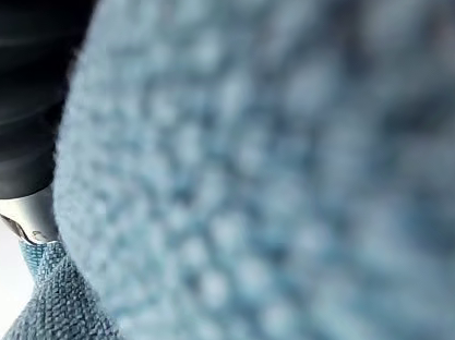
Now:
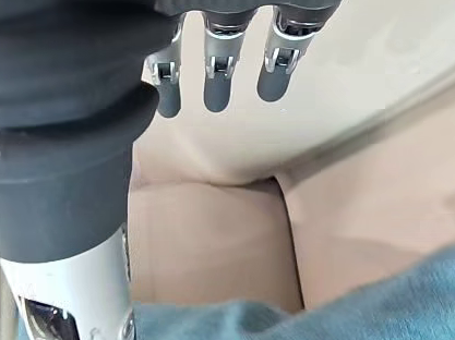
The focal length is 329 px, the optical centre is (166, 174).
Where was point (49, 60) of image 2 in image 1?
on the gripper
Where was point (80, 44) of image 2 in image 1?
on the gripper
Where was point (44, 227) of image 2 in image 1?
moved
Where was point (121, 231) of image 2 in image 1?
on the gripper
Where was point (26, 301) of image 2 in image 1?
on the gripper
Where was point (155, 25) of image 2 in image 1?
on the gripper
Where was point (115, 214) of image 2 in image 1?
on the gripper
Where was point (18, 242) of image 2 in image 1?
on the gripper
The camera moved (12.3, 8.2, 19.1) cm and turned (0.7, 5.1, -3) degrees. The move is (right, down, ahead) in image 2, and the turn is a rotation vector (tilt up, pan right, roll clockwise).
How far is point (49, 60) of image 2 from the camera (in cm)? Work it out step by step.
In image 1: it moves with the camera, so can't triangulate
Estimated depth: about 4.4 cm
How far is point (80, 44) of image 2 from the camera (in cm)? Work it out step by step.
In image 1: it moves with the camera, so can't triangulate
Estimated depth: about 4.5 cm
